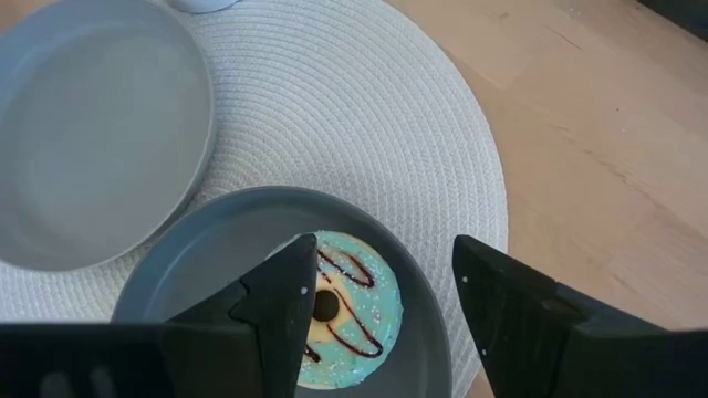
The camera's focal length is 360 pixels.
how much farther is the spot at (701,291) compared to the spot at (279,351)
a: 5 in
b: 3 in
a
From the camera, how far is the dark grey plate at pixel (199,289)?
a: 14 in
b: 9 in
b
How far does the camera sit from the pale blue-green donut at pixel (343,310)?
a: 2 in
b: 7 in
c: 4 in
b
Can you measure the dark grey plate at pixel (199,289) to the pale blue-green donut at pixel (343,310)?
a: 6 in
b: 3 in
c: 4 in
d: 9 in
c
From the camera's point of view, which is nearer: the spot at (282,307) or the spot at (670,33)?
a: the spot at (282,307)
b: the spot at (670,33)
a
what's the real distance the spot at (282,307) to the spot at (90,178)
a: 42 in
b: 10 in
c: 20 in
b
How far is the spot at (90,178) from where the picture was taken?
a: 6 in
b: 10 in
b
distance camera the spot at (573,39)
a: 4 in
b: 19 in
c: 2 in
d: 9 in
d
